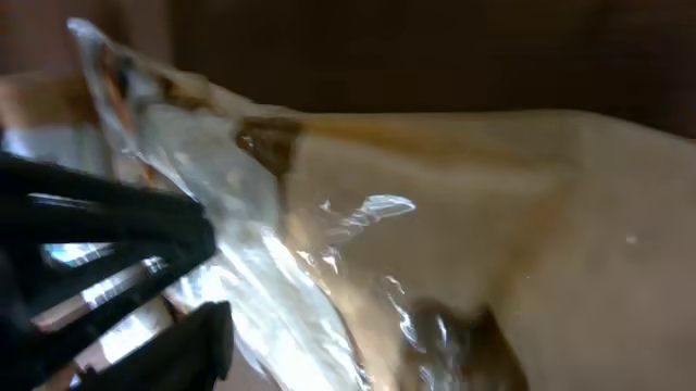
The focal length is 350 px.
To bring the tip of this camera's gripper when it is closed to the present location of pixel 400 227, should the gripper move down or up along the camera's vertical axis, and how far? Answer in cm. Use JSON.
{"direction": "up", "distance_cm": 2.5}

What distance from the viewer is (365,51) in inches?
3.76

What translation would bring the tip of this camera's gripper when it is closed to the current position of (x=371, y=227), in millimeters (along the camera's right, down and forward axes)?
(8, -25, 12)

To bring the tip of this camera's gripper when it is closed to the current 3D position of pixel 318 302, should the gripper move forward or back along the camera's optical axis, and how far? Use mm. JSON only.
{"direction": "forward", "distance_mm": 30}

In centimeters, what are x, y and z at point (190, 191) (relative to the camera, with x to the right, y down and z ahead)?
(-6.6, -0.1, 15.0)

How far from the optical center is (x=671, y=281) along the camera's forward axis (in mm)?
68

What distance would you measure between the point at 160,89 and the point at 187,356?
0.129 m

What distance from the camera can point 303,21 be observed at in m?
0.106

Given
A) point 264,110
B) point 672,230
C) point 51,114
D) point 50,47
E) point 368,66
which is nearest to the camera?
point 672,230

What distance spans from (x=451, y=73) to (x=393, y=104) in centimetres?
1.8

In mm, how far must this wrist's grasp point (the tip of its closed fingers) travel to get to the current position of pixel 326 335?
34

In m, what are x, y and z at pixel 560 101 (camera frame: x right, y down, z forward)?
(0.044, -0.019, 0.071)

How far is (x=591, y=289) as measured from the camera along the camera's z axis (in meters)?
0.076

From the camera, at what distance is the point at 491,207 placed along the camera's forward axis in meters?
0.086

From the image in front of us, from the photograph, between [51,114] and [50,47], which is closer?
[51,114]

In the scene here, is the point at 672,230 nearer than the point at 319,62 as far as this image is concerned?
Yes

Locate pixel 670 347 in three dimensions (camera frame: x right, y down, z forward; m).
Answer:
(0.065, 0.030, 0.070)

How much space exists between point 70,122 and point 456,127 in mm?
214

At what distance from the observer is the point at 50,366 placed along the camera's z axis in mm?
109

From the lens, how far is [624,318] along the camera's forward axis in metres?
0.073

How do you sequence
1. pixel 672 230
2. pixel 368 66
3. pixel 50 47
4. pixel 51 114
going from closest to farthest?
pixel 672 230, pixel 368 66, pixel 51 114, pixel 50 47

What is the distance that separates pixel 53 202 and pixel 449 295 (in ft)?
0.417

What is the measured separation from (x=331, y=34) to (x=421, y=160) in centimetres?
4.5

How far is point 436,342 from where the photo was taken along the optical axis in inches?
3.98

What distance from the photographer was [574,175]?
7.3cm

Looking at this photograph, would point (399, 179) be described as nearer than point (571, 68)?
No
